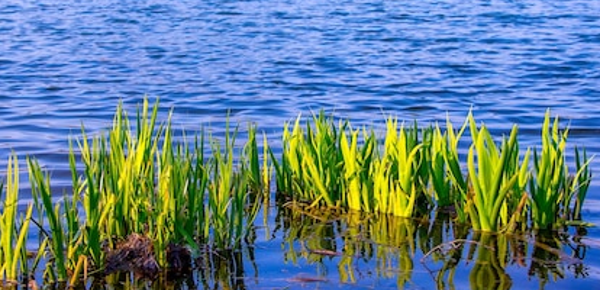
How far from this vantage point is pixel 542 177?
5585 mm

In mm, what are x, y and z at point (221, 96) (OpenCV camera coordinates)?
(-948, -582, 12161)

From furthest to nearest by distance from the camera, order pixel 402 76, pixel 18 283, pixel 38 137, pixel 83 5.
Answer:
pixel 83 5 → pixel 402 76 → pixel 38 137 → pixel 18 283

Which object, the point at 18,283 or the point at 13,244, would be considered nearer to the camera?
the point at 18,283

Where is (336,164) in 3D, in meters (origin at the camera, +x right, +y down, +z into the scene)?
(0.22, 0.12, 6.17)

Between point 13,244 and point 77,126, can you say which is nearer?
point 13,244

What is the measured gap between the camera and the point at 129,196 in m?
5.12

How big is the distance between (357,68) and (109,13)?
8.45 m

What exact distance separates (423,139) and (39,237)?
2283 millimetres

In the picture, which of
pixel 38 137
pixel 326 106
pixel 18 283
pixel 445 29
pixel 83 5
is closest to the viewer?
pixel 18 283

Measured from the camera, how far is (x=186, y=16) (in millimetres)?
20752

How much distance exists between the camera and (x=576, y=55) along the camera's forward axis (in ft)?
48.6

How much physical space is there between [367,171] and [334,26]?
12751mm

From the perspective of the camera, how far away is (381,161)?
5.95 metres

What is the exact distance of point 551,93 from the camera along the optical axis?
12219 mm

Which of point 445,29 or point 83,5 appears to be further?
point 83,5

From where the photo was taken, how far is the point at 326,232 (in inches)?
232

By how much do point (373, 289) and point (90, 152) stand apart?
1839mm

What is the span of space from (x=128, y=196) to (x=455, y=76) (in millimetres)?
8993

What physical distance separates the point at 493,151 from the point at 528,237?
0.62m

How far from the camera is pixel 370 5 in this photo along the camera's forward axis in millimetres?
22164

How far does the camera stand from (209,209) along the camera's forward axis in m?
5.44

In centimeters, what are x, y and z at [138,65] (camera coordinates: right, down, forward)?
(-232, -113, 1454)
